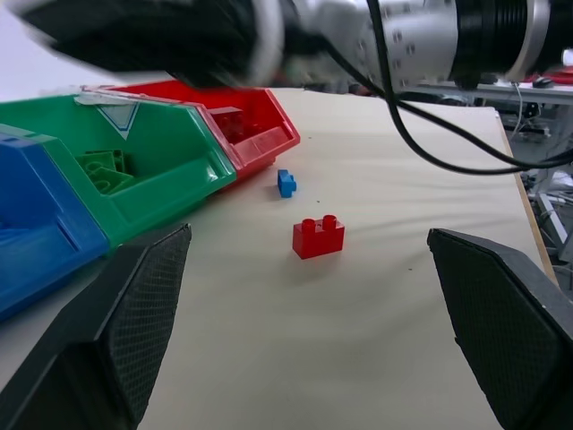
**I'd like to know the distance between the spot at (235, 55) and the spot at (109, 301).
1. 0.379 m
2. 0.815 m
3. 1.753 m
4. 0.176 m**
4.

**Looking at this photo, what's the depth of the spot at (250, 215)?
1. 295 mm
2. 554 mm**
1.

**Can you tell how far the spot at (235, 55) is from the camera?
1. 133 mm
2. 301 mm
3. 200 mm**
3.

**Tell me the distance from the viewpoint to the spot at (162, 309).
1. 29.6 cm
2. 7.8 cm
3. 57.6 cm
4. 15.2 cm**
2.

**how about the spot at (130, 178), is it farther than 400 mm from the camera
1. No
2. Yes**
1.

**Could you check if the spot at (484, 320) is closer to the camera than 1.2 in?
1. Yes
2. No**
2.

